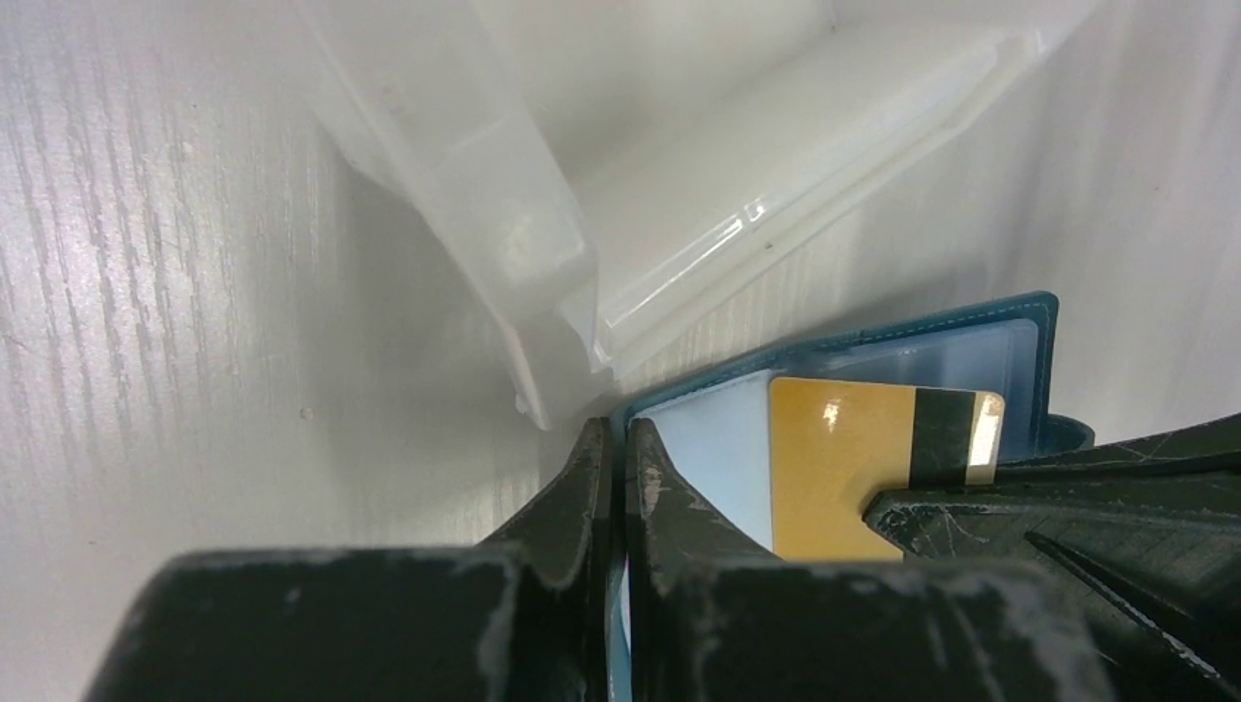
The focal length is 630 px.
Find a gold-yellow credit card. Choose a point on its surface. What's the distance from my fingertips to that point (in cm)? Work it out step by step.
Where the fingertips would meet: pixel (622, 432), depth: about 14.9 cm
Gold-yellow credit card: pixel (868, 438), depth: about 16.1 cm
Forward = object depth - fingertip depth = 16.1 - 14.9 = 1.2 cm
Right of the fingertips: about 6.3 cm
Down from the fingertips: about 0.3 cm
Total distance = sqrt(forward^2 + right^2 + down^2) = sqrt(1.2^2 + 6.3^2 + 0.3^2) = 6.4 cm
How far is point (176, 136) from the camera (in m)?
0.100
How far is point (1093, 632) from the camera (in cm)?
14.6
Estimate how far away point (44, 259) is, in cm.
9.7
